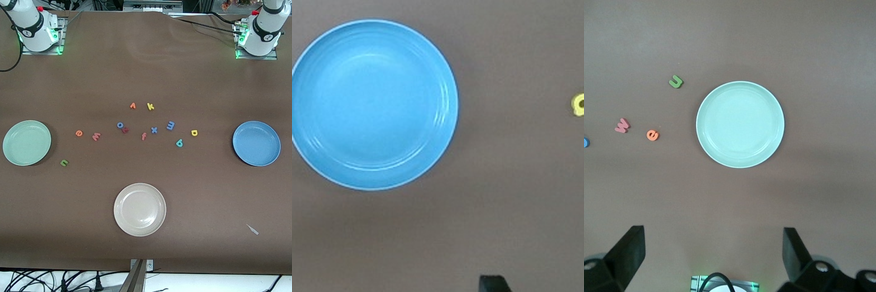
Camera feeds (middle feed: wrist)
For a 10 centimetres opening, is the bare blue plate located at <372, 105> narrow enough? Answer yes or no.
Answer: No.
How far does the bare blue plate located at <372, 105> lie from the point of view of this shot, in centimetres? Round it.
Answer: 57 centimetres.
